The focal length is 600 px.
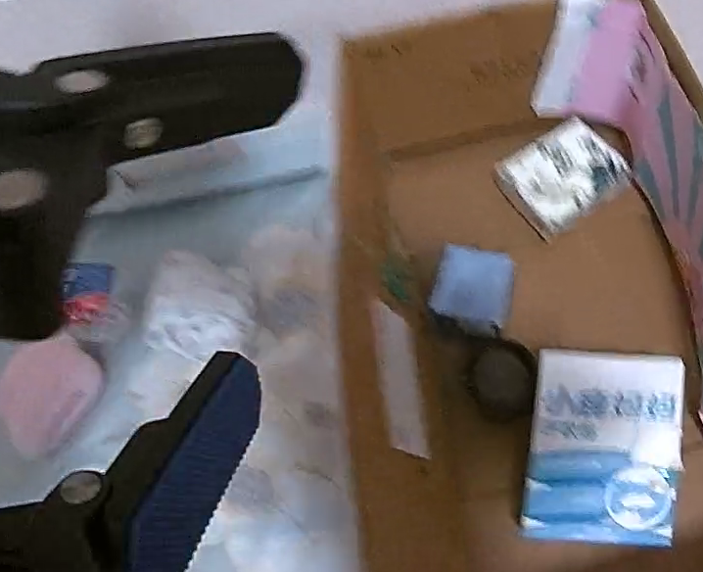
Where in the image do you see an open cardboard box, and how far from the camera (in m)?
[386, 508], 0.198 m

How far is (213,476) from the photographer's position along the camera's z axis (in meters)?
0.098

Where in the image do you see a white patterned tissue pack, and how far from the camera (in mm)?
[564, 177], 288 mm

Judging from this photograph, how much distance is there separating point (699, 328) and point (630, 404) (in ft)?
0.180

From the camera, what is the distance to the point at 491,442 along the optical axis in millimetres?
268

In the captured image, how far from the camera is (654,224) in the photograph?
11.16 inches

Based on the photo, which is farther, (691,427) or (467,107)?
(467,107)

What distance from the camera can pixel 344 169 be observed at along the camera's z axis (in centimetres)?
25.8

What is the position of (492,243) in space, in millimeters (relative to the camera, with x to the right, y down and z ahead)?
(74, -22, 311)

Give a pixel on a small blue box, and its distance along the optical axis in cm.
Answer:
(474, 280), 26.9 cm

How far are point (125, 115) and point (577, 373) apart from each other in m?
0.202

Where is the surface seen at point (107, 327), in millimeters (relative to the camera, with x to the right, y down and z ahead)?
(-162, 32, 377)

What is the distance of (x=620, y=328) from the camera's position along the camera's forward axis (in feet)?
0.890

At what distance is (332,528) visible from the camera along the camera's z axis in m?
0.280

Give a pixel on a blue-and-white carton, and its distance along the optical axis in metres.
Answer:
(606, 450), 0.225 metres

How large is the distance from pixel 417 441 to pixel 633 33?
0.220m

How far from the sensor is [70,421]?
0.350 metres

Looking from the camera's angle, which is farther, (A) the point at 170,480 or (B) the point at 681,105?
(B) the point at 681,105

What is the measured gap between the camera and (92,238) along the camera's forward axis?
42.2 cm

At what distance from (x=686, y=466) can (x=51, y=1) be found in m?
0.404

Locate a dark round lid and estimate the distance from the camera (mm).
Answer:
(498, 381), 259 mm
